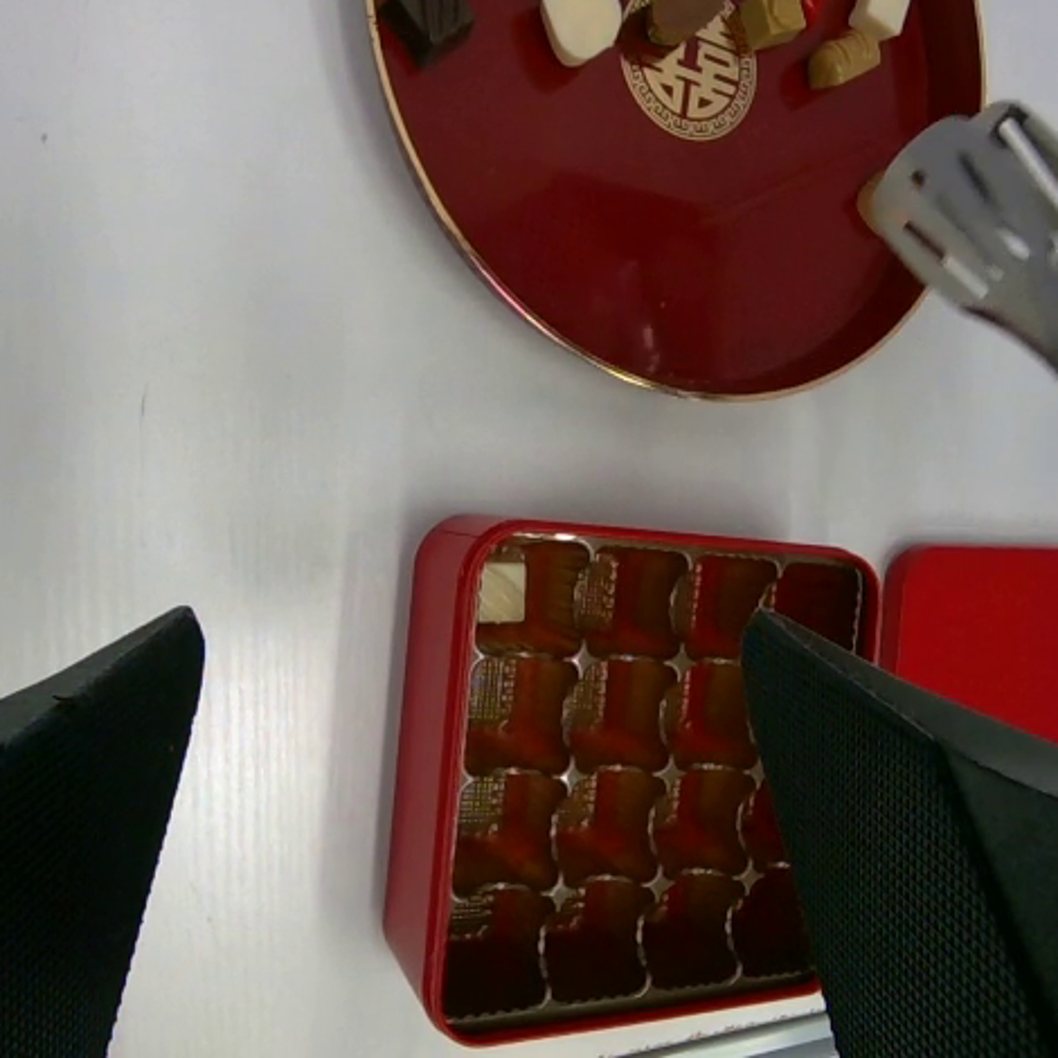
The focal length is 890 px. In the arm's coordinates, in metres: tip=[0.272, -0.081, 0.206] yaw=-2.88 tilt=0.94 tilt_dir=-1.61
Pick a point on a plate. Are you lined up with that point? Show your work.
Plate: pixel (703, 237)
Going straight down, the gripper lands at: (286, 573)
Error right in the picture ~ 0.178 m
Error up in the picture ~ 0.142 m
Picture right, in the arm's axes = (cos(yaw), sin(yaw)) = (cos(-2.88), sin(-2.88)) = (-0.966, -0.259)
Picture up, in the arm's axes = (-sin(yaw), cos(yaw)) = (0.259, -0.966)
Move = error right * picture right + error up * picture up = 0.178 * (-0.966, -0.259) + 0.142 * (0.259, -0.966) = (-0.135, -0.183) m
New position = tip + move = (0.272, -0.081) + (-0.135, -0.183) = (0.137, -0.264) m
Distance to move = sqrt((-0.135)**2 + (-0.183)**2) = 0.227 m
Lined up (within 0.02 m)? 0.227 >= 0.02, so no
